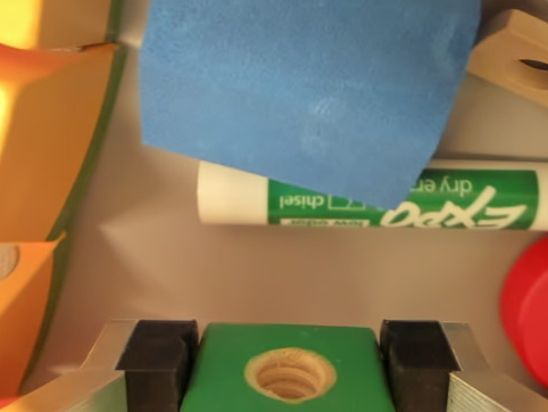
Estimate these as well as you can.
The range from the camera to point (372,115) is 95 millimeters.
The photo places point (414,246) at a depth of 155 millimeters.
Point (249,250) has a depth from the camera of 159 millimeters.
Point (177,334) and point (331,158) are 40 millimeters apart.
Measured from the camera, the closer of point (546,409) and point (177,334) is point (546,409).
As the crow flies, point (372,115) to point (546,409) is 50 millimeters.
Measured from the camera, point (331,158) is 104 millimeters away.
